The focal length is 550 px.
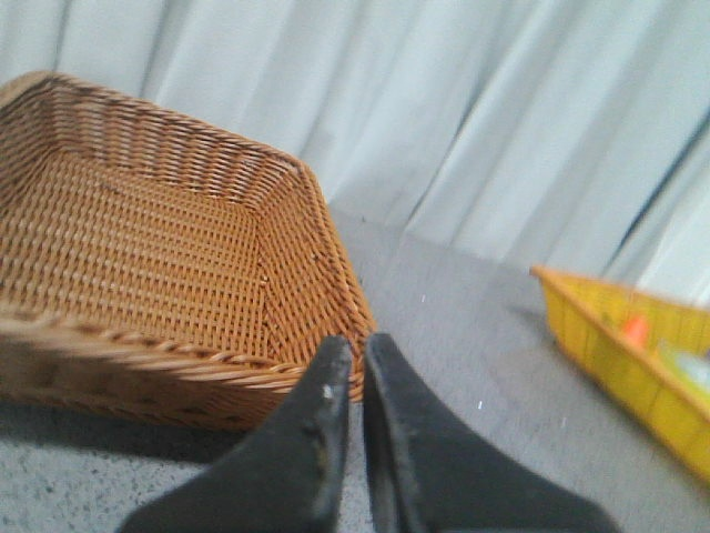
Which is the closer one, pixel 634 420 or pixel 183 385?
pixel 183 385

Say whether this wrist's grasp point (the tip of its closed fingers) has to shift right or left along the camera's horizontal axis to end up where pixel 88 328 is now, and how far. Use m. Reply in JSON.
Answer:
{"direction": "left", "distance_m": 0.097}

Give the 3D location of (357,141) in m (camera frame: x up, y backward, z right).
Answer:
(0.121, -0.644, 0.002)

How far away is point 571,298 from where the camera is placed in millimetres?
521

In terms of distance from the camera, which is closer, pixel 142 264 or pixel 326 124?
pixel 142 264

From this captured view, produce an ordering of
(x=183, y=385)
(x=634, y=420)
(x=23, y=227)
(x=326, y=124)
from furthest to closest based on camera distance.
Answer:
(x=326, y=124) > (x=634, y=420) > (x=23, y=227) > (x=183, y=385)

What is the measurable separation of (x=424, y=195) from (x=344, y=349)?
0.598 meters

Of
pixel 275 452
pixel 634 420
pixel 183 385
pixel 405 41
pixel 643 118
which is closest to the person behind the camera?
pixel 275 452

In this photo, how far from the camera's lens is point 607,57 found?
675 millimetres

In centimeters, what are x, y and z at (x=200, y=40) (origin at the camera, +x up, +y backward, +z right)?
(20.7, -56.1, -15.9)

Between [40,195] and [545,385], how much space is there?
42.3cm

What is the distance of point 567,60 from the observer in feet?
2.248

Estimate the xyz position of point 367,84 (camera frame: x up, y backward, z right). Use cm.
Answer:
(18.3, -63.0, 1.3)

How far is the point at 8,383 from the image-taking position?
21.9 centimetres

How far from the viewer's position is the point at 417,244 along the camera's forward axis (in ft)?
2.241

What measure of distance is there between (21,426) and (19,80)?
0.271 meters

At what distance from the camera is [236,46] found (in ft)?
1.866

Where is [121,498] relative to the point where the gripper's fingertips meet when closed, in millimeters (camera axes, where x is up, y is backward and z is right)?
(-69, -107, -94)

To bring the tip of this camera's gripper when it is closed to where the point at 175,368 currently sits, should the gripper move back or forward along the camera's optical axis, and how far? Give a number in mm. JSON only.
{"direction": "forward", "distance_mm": 91}

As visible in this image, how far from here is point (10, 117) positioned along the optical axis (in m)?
0.364

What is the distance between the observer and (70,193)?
1.290 feet

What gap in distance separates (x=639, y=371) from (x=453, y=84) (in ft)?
1.159

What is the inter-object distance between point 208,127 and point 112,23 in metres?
0.156

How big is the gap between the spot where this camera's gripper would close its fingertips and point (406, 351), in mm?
322

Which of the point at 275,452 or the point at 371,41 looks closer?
the point at 275,452

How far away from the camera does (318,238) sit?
1.282 ft

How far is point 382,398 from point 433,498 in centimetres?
2.9
